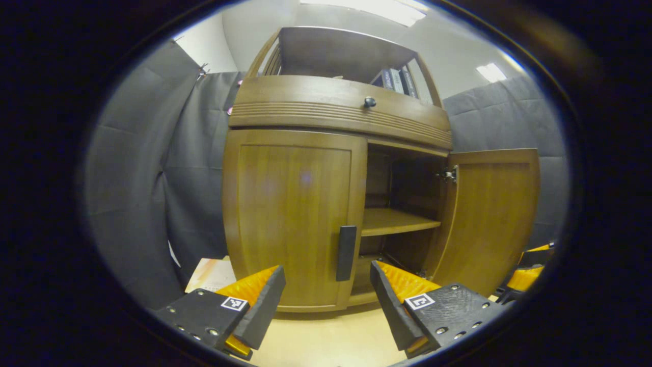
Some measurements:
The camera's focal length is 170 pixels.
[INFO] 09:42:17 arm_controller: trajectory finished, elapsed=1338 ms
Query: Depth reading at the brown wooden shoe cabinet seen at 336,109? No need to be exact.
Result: roughly 321 mm
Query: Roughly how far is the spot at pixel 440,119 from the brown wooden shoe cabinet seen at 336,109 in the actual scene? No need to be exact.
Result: roughly 330 mm
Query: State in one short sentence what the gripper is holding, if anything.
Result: The gripper is not holding anything.
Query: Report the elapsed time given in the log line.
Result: 1338 ms
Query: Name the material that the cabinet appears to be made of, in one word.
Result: Wood
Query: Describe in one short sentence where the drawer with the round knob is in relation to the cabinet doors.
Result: The drawer is above the cabinet doors.
